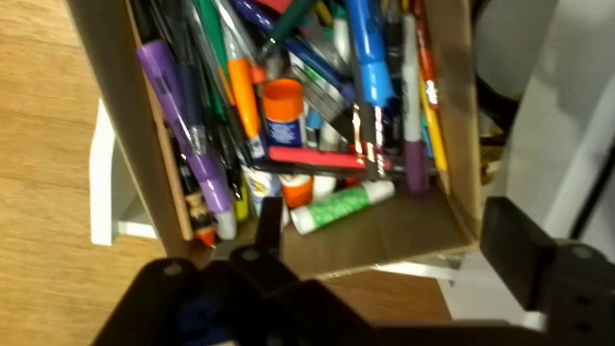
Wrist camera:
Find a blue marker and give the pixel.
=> [362, 19]
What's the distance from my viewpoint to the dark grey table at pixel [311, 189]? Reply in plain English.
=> No dark grey table in view, so I can't say.
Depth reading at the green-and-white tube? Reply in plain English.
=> It's roughly 34.2 cm from the lens.
